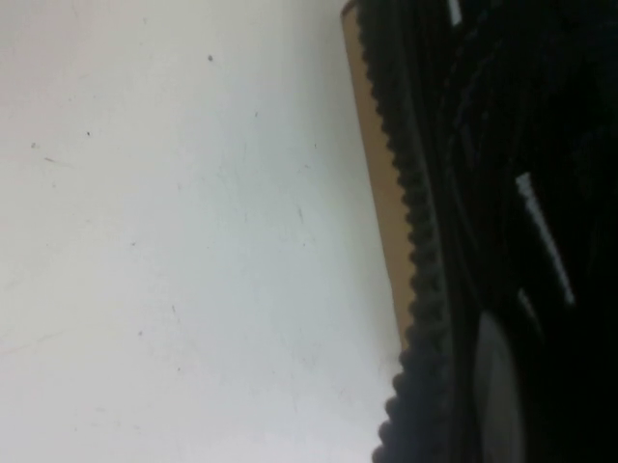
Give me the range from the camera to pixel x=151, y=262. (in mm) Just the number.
362
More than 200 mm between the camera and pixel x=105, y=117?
yes
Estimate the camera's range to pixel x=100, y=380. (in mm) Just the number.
341
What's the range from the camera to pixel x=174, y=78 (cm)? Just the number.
38.4
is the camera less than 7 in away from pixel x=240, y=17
no
